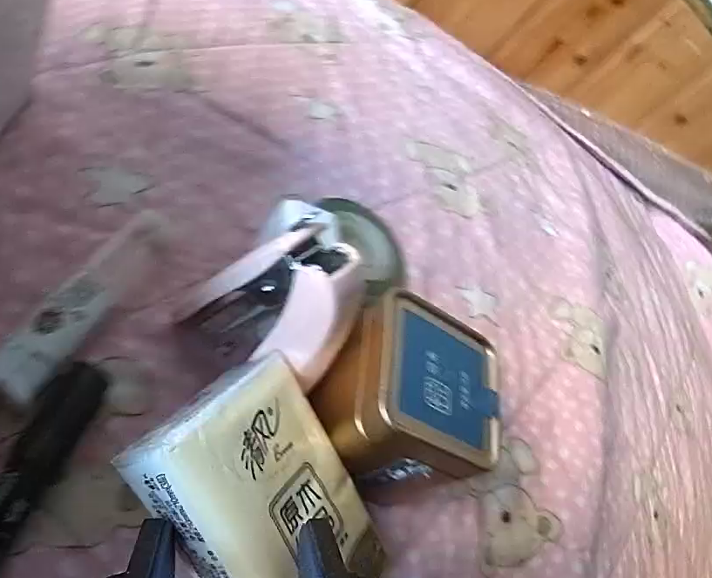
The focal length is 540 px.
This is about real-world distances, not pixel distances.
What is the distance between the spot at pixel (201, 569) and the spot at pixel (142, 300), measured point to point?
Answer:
Approx. 9.2 centimetres
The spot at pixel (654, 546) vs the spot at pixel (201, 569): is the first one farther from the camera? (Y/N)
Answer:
Y
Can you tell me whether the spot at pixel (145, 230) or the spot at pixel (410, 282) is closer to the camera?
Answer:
The spot at pixel (145, 230)
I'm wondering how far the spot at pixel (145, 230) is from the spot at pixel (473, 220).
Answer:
Approx. 19.1 centimetres
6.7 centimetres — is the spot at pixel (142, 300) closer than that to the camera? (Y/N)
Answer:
N
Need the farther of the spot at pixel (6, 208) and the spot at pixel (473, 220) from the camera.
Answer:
The spot at pixel (473, 220)
